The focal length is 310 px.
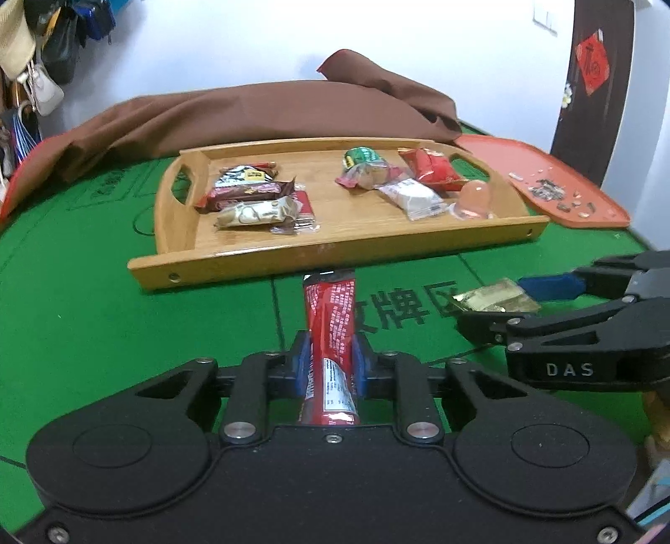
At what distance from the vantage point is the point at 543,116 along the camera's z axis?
1.077m

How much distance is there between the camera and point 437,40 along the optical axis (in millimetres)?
830

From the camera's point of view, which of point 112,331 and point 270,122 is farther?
point 270,122

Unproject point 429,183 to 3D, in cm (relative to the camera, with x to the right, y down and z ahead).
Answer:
(9.7, -8.1, 30.0)

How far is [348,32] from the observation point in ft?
2.556

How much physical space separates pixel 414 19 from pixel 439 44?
12.9 centimetres

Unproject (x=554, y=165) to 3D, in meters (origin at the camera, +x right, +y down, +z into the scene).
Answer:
(0.460, -0.206, 0.510)

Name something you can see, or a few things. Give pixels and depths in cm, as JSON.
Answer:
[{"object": "long red snack bar", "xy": [331, 306], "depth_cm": 17.3}, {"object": "brown cloth", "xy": [251, 113], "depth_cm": 42.8}, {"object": "wooden tray", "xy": [335, 255], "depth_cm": 21.7}]

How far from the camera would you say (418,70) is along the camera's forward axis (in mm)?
895

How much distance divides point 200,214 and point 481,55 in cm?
117.4

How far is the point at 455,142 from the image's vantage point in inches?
20.93

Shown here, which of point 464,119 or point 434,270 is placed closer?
point 434,270

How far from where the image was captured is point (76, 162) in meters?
0.333

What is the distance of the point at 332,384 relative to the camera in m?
0.129

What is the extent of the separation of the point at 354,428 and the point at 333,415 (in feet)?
0.189

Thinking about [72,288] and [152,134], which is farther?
[152,134]

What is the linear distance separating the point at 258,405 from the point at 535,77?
4.931 ft

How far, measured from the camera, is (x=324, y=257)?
0.215m
